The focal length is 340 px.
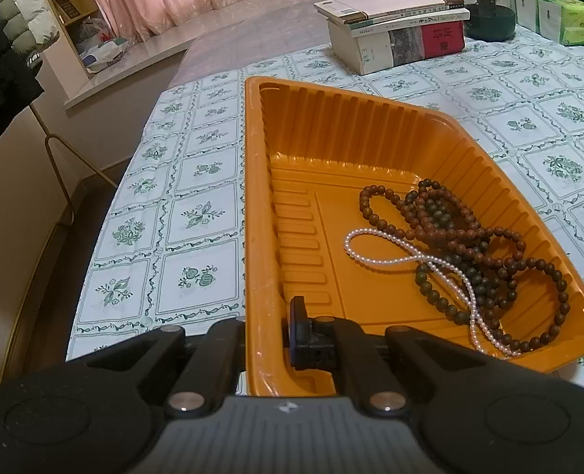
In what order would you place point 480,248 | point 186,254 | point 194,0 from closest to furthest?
1. point 480,248
2. point 186,254
3. point 194,0

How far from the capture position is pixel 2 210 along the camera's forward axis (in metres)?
0.94

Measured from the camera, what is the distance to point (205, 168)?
1.383 ft

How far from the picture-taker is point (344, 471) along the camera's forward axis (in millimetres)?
41

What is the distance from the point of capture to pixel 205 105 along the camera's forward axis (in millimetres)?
563

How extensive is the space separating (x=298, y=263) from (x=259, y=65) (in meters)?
0.58

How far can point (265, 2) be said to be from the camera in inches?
51.51

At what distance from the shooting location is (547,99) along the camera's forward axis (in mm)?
341

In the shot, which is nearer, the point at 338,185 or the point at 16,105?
the point at 338,185

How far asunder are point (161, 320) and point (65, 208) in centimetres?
140.4

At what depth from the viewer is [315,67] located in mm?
564

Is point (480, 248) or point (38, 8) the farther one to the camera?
point (38, 8)

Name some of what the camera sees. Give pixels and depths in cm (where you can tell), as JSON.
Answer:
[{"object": "orange tray", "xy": [389, 126], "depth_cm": 29.4}, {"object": "white pearl necklace", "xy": [393, 250]}, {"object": "coat rack", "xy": [68, 145]}]

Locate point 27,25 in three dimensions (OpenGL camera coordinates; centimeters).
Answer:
(-70.6, 55.1, -56.9)

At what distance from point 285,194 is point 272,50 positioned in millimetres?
593

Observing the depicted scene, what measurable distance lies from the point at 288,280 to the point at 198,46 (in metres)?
1.01

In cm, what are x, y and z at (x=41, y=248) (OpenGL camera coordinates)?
(-103.0, -6.4, -113.7)

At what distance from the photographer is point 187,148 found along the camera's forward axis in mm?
469
